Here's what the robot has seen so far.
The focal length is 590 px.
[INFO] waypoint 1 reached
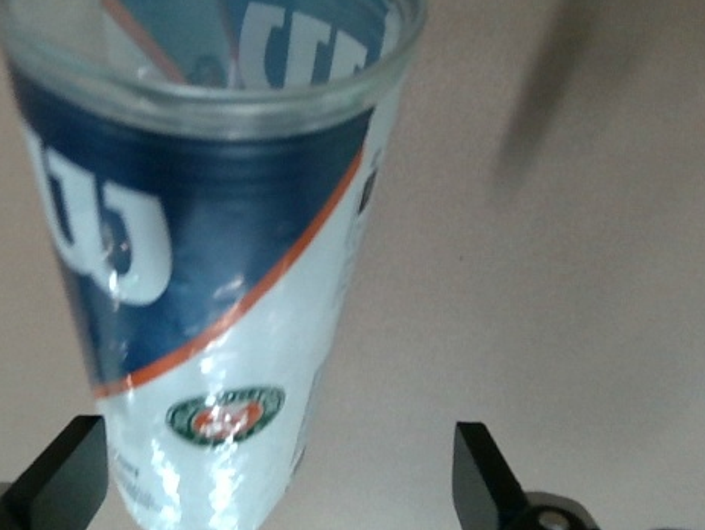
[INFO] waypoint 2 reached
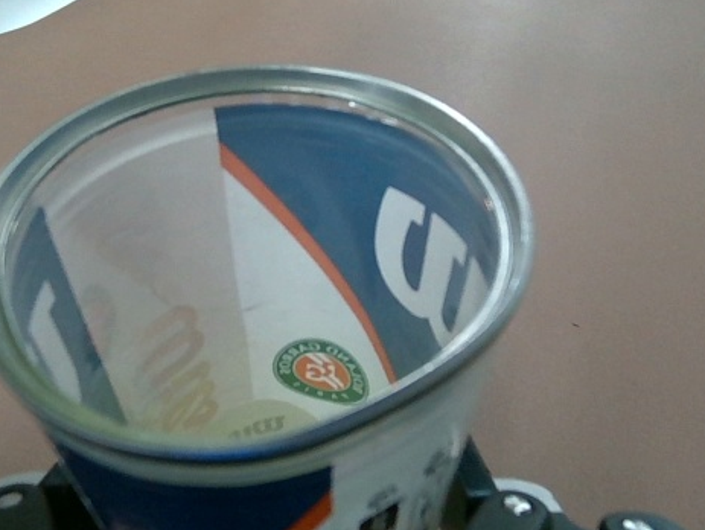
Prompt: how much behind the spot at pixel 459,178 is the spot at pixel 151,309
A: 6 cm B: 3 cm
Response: B: 3 cm

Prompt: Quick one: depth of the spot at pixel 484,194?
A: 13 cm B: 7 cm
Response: A: 13 cm

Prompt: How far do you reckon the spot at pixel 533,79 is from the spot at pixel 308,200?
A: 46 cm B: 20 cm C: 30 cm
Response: A: 46 cm

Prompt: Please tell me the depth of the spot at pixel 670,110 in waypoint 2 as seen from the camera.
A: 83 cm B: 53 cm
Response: B: 53 cm

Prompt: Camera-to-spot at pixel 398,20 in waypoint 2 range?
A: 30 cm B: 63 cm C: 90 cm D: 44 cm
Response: B: 63 cm

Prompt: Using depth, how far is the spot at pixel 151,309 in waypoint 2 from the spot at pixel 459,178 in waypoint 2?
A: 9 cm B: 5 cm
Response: A: 9 cm

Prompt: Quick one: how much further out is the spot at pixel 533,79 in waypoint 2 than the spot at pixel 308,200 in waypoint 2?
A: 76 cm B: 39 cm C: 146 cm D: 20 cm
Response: B: 39 cm

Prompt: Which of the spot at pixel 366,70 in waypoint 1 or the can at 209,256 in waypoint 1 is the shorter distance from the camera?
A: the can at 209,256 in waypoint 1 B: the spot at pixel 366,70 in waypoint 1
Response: A: the can at 209,256 in waypoint 1

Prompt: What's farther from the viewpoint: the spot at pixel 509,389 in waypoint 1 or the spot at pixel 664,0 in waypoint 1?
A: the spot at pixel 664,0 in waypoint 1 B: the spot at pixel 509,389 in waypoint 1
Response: B: the spot at pixel 509,389 in waypoint 1

